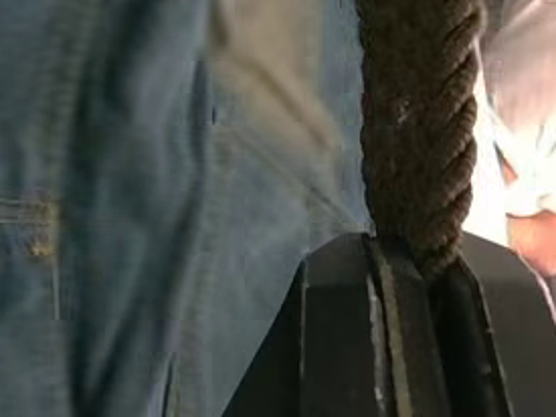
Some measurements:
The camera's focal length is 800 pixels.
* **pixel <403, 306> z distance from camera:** 75 mm.
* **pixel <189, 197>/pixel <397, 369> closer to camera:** Pixel <397, 369>.
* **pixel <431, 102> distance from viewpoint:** 79 mm.
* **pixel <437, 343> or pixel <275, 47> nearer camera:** Pixel <437, 343>.
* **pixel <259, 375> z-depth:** 70 mm.
